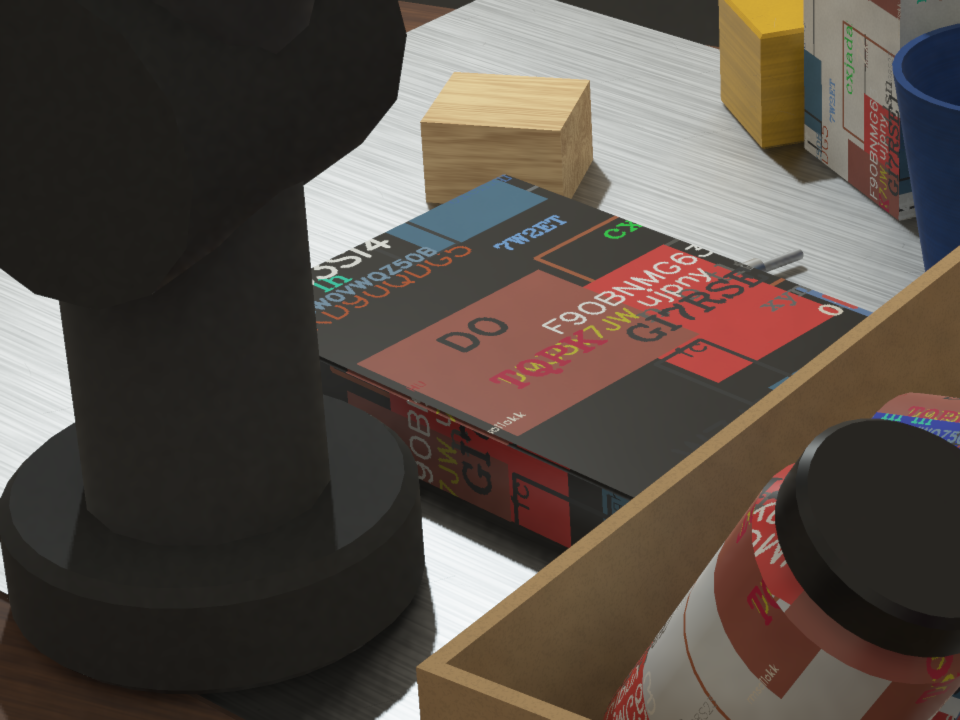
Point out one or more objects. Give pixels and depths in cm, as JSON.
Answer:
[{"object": "book", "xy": [555, 349], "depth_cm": 99.3}]

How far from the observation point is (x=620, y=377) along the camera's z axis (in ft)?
3.199

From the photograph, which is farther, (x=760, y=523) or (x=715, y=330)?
(x=715, y=330)

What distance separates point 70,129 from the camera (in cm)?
81.5

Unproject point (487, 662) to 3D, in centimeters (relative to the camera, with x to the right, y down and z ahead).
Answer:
(0.2, 7.3, 77.6)

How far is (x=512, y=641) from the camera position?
78.3 cm

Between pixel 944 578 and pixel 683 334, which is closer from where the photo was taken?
pixel 944 578

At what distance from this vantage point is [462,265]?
104.7 centimetres

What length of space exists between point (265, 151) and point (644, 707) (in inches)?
7.02

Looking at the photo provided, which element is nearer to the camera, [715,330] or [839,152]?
[715,330]

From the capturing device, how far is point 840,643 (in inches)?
28.00

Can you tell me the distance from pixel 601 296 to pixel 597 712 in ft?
0.742

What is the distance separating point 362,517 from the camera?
0.898 metres

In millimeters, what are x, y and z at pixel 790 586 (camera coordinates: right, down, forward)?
(69, 51, 715)

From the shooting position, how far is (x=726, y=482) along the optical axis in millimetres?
849

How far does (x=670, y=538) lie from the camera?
32.78 inches

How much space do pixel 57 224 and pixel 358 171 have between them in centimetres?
35.4

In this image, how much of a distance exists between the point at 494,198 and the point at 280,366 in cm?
22.8
